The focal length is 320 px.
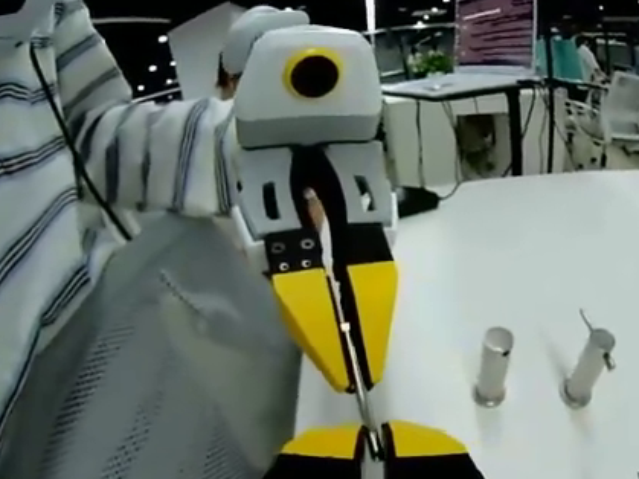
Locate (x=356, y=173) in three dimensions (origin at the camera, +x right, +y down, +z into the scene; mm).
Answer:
(18, -34, 162)

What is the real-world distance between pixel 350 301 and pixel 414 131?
2.064 m

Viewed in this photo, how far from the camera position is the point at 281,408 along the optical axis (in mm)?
257

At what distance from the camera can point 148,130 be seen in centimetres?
26.3

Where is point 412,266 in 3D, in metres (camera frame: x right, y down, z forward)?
(0.106, 0.030, 0.357)

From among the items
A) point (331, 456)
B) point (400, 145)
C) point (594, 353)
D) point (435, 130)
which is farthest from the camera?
point (400, 145)

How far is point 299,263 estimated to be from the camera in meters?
0.127

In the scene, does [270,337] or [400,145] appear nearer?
[270,337]

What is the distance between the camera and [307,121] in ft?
0.519

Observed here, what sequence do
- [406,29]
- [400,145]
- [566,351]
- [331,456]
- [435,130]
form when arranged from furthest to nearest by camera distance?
1. [406,29]
2. [400,145]
3. [435,130]
4. [566,351]
5. [331,456]

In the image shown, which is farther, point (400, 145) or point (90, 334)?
point (400, 145)

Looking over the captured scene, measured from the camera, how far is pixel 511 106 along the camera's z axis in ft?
2.266

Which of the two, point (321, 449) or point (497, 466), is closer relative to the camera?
point (321, 449)

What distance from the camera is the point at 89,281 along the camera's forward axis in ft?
0.602

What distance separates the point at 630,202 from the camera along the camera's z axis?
0.349 metres

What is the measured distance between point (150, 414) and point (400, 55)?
5.751 metres

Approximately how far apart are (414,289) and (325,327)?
23.3 centimetres

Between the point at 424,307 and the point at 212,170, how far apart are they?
233mm

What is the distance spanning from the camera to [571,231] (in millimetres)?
331

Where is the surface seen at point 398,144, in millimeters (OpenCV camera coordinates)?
(514, -652, 2073)

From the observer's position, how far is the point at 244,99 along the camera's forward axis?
0.149 m

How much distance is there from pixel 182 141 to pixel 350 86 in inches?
7.10

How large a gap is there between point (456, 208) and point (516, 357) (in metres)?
0.282
